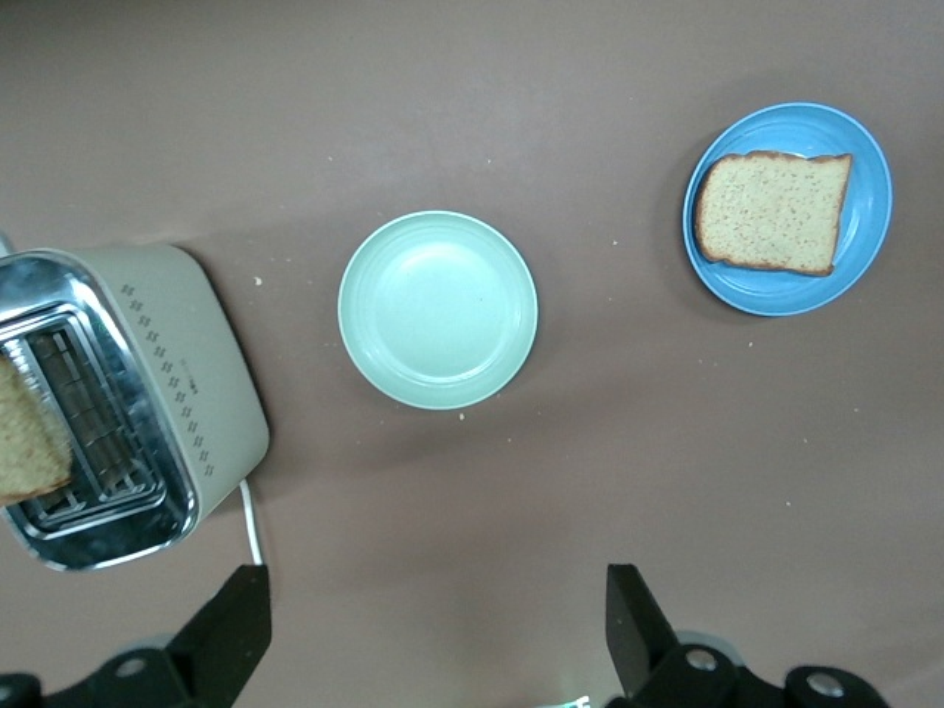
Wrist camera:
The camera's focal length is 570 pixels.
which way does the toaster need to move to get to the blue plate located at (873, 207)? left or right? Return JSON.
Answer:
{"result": "right"}
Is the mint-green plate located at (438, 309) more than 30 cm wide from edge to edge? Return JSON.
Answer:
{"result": false}
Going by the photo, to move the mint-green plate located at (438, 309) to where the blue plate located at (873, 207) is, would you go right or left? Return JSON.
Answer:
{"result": "right"}
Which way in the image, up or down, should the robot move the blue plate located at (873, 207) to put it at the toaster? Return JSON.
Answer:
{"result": "down"}
